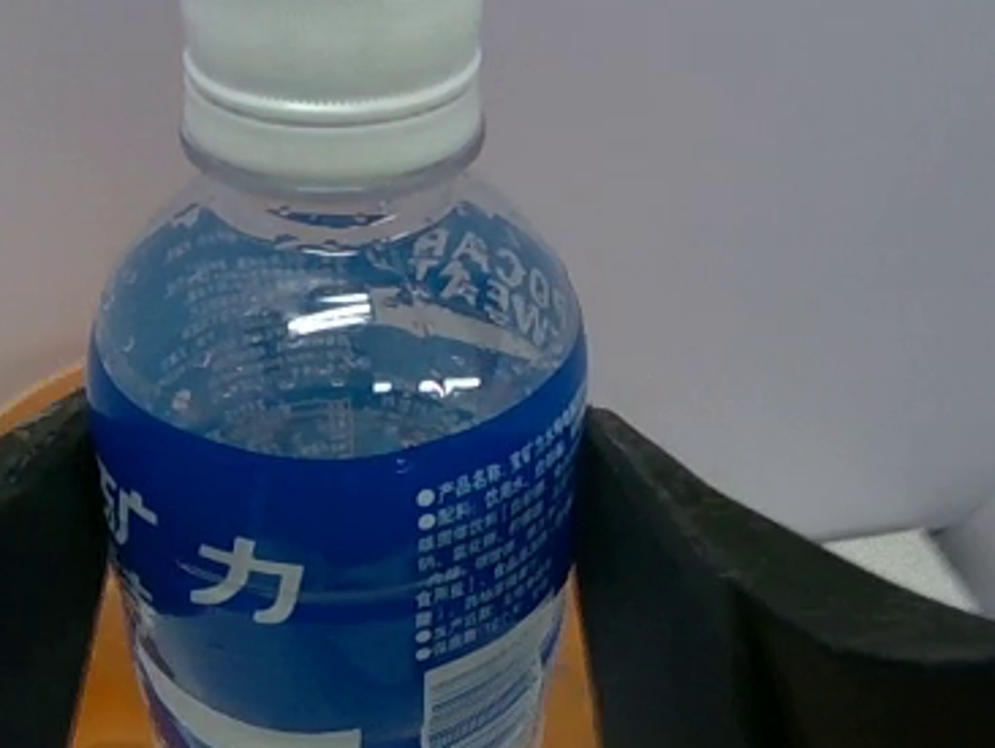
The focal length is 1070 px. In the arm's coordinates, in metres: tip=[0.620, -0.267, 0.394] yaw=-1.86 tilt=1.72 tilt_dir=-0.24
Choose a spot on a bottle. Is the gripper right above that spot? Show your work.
Bottle: at (341, 338)
Where the gripper would land: (342, 420)
Gap right in the image ~ -0.009 m
Gap up in the image ~ -0.019 m, ignoring height (the point only appears above the landing spot because of the viewpoint)
Image right, in the arm's axes = (cos(yaw), sin(yaw)) = (cos(-1.86), sin(-1.86)) = (-0.285, -0.958)
Image up, in the arm's axes = (-sin(yaw), cos(yaw)) = (0.958, -0.285)
Move = gap right * image right + gap up * image up = -0.009 * (-0.285, -0.958) + (-0.019) * (0.958, -0.285) = (-0.016, 0.014) m
Target = tip + move = (0.620, -0.267) + (-0.016, 0.014) = (0.604, -0.253) m
Length of the move = sqrt((-0.016)**2 + 0.014**2) = 0.021 m
Lined up (within 0.02 m)? 0.021 >= 0.02, so no
